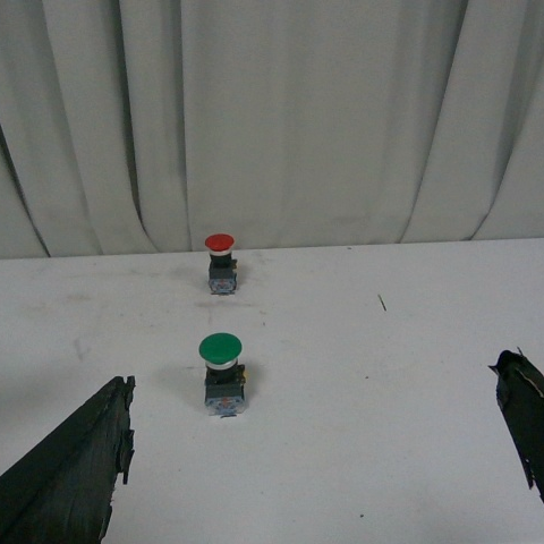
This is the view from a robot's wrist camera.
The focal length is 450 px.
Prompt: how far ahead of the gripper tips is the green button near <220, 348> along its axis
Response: About 24.0 centimeters

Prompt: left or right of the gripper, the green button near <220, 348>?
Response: Left

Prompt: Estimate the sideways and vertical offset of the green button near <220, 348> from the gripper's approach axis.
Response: Left by 4.5 centimeters, down by 18.6 centimeters

